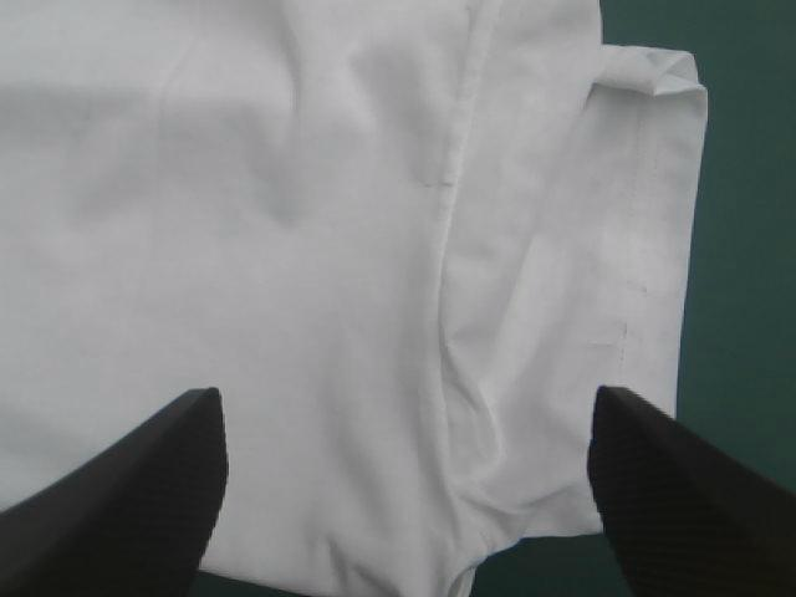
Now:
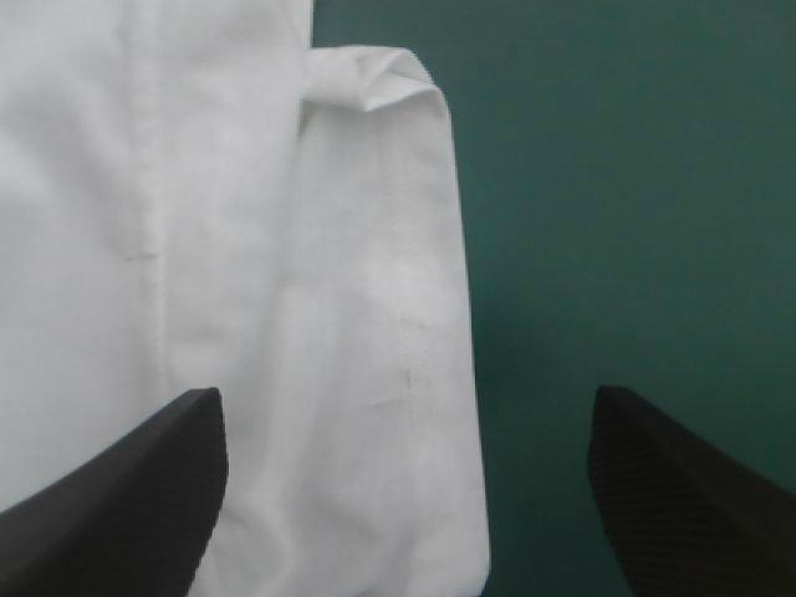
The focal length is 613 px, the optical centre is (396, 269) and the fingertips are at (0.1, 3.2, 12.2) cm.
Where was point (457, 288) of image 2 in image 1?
[678, 264]
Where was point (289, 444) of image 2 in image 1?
[515, 360]
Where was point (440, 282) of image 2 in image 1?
[665, 257]
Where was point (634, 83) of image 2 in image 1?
out of view
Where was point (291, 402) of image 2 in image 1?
[523, 327]
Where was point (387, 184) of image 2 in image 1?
[636, 166]
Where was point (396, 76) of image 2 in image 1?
[675, 72]
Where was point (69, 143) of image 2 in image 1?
[400, 89]
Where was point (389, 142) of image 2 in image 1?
[647, 130]
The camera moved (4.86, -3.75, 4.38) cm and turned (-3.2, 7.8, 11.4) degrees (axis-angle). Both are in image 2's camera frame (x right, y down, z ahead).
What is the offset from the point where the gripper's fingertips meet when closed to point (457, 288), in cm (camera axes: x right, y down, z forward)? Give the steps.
Same point in image 1: (678, 264)
Lens distortion: small
Corrected for the turn = (678, 264) rotated by (3.2, -7.8, -11.4) degrees = (574, 186)
Disparity in x = 574 - 457 = 117 px
Pixels from centre = 574 - 396 = 178 px
Depth = (focal length × move right - pixels from centre × move ahead) / disparity = (613 × 4.86 - 178 × 4.38) / 117 = (2979.18 - 779.64) / 117 = 2199.54 / 117 = 18.8 cm
Right of the camera = (x - centre x) × depth / focal length = (457 - 396) × 18.8 / 613 = 1.9 cm
Down from the camera = (y - centre y) × depth / focal length = (288 - 269) × 18.8 / 613 = 0.6 cm
Offset = (right, down, depth) - fingertips = (1.9, 0.6, 18.8) - (0.1, 3.2, 12.2) = (1.8, -2.6, 6.6) cm
Between the fingers? no
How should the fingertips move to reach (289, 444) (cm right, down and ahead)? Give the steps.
Same point in image 1: (515, 360)
Lens distortion: small
Corrected for the turn = (515, 360) rotated by (3.2, -7.8, -11.4) degrees = (442, 308)
Disparity in x = 442 - 289 = 153 px
Pixels from centre = 442 - 396 = 46 px
Depth = (focal length × move right - pixels from centre × move ahead) / disparity = (613 × 4.86 - 46 × 4.38) / 153 = (2979.18 - 201.48) / 153 = 2777.7 / 153 = 18.2 cm
Right of the camera = (x - centre x) × depth / focal length = (289 - 396) × 18.2 / 613 = -3.2 cm
Down from the camera = (y - centre y) × depth / focal length = (444 - 269) × 18.2 / 613 = 5.2 cm
Offset = (right, down, depth) - fingertips = (-3.2, 5.2, 18.2) - (0.1, 3.2, 12.2) = (-3.3, 2.0, 6.0) cm
Between the fingers? no
